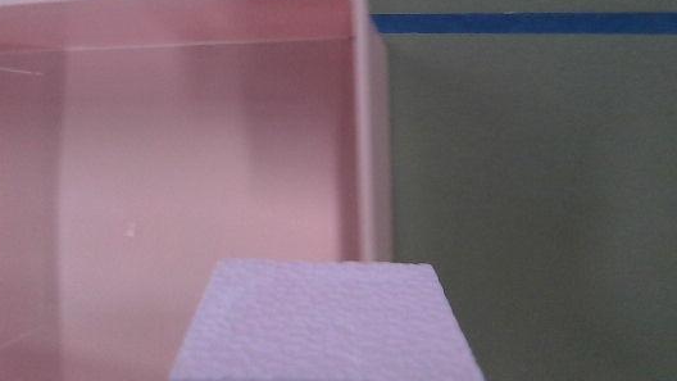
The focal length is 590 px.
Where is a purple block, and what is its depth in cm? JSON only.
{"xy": [294, 341], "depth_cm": 10.1}
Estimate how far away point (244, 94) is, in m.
0.337
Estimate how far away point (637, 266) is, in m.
0.270
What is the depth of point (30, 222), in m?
0.389
